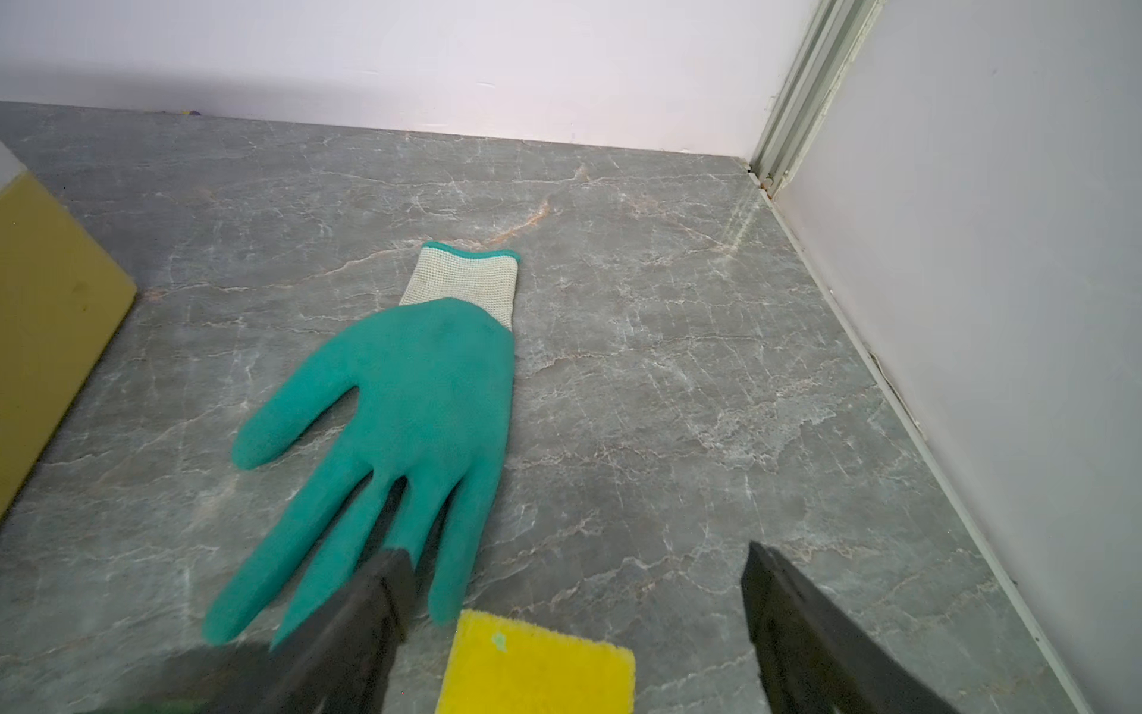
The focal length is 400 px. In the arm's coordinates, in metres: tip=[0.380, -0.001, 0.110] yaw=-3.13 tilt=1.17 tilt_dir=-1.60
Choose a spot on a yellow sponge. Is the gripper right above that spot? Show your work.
Yellow sponge: at (537, 664)
Going straight down, the gripper lands at: (554, 627)
Error right in the picture: about -0.006 m
Error up in the picture: about -0.011 m
Picture right, in the arm's axes = (cos(yaw), sin(yaw)) = (cos(-3.13), sin(-3.13)) = (-1.000, -0.012)
Picture up, in the arm's axes = (-sin(yaw), cos(yaw)) = (0.012, -1.000)
Move = error right * picture right + error up * picture up = -0.006 * (-1.000, -0.012) + (-0.011) * (0.012, -1.000) = (0.006, 0.011) m
Goal = tip + move = (0.380, -0.001) + (0.006, 0.011) = (0.386, 0.010) m
Length of the move = sqrt(0.006^2 + 0.011^2) = 0.013 m
Lined up (within 0.02 m)? 0.013 < 0.02, so yes
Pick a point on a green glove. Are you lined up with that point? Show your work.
Green glove: at (420, 420)
Going straight down, the gripper lands at: (554, 627)
Error right in the picture: about -0.068 m
Error up in the picture: about 0.076 m
Picture right, in the arm's axes = (cos(yaw), sin(yaw)) = (cos(-3.13), sin(-3.13)) = (-1.000, -0.012)
Picture up, in the arm's axes = (-sin(yaw), cos(yaw)) = (0.012, -1.000)
Move = error right * picture right + error up * picture up = -0.068 * (-1.000, -0.012) + 0.076 * (0.012, -1.000) = (0.069, -0.075) m
Goal = tip + move = (0.380, -0.001) + (0.069, -0.075) = (0.449, -0.076) m
Length of the move = sqrt(0.069^2 + (-0.075)^2) = 0.102 m
Lined up (within 0.02 m)? 0.102 >= 0.02, so no
